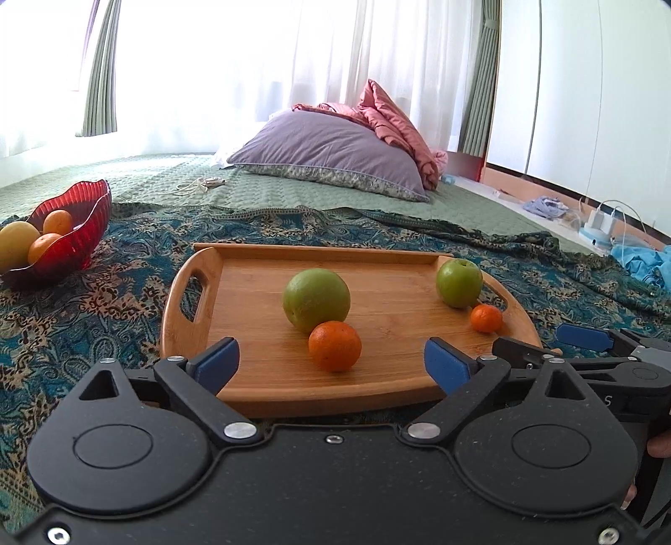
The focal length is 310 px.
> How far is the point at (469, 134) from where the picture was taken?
169.1 cm.
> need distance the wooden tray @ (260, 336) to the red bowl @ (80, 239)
25.2 cm.
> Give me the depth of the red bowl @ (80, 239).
27.9 cm.
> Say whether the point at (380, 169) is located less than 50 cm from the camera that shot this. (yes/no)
No.
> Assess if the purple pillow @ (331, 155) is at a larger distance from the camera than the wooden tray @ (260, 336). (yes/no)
Yes.
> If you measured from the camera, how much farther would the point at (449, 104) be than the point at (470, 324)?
132.1 cm.
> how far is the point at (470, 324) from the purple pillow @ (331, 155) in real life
79.2 cm.
